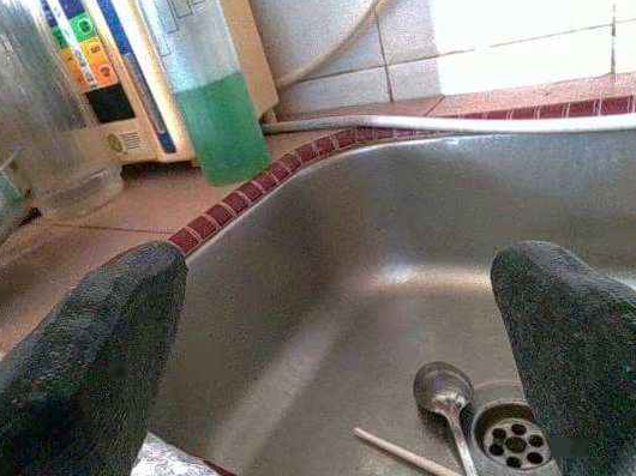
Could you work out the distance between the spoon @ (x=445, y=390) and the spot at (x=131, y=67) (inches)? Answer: Roughly 14 in.
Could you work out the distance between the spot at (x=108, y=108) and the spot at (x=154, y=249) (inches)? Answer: Roughly 16 in.
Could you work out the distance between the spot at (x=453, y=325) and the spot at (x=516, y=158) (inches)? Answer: Roughly 6 in.
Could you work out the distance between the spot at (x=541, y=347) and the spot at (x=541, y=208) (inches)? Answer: Roughly 13 in.
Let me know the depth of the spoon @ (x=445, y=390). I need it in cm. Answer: Roughly 34 cm.
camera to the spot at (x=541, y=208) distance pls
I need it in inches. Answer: Roughly 15 in.
